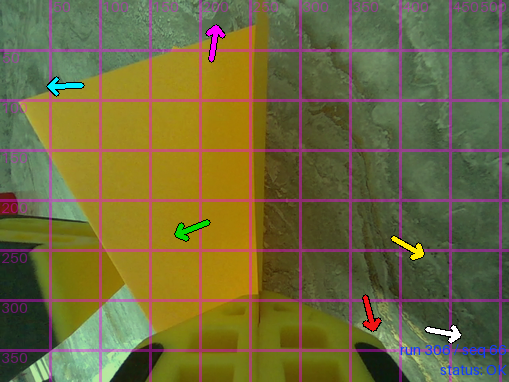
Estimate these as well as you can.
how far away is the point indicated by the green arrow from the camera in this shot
4.5 inches

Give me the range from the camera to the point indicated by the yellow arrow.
3.5 inches

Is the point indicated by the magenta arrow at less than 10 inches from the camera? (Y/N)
Y

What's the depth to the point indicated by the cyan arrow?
12.0 inches

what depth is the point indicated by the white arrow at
3.4 inches

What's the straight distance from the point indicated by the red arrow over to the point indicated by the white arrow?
1.0 inches

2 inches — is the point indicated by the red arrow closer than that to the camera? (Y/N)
N

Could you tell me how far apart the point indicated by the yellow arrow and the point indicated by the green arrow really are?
3.2 inches

